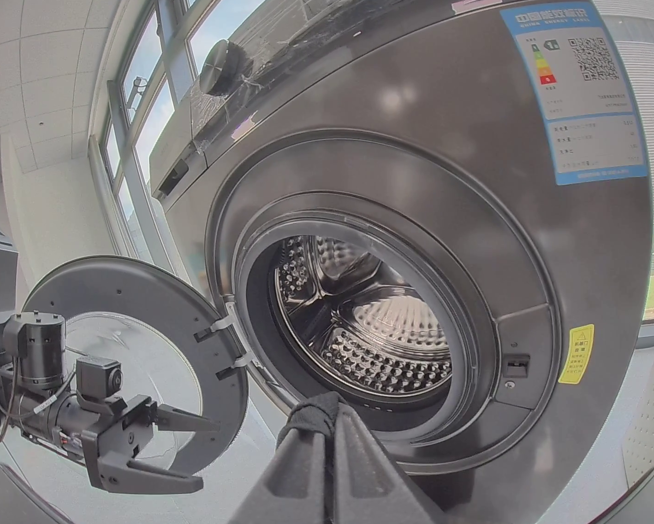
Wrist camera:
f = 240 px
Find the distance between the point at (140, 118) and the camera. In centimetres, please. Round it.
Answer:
170cm.
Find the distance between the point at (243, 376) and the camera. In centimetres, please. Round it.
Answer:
39cm.
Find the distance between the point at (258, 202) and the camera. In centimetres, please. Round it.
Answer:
26cm.
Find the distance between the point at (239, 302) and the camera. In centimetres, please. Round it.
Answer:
35cm.
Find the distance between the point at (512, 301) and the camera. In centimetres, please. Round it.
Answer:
15cm.
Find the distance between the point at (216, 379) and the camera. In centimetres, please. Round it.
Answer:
36cm.
